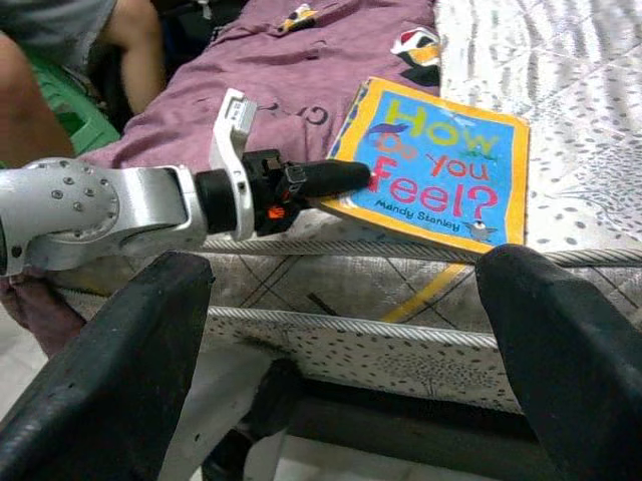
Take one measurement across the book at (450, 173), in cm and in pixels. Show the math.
Real size ≈ 16.4 cm
Edge pixels: (336, 141), (525, 195)
Size in the image = √((525 - 336)² + (195 - 141)²) = 197 px
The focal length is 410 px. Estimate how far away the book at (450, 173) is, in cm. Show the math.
Depth = focal length × real size / size in the image = 410 × 16.4 / 197 = 34.1 cm
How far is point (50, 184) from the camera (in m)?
0.212
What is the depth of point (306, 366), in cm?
44.5
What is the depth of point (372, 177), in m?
0.336
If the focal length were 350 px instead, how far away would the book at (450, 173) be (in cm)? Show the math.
Depth = focal length × real size / size in the image = 350 × 16.4 / 197 = 29.1 cm
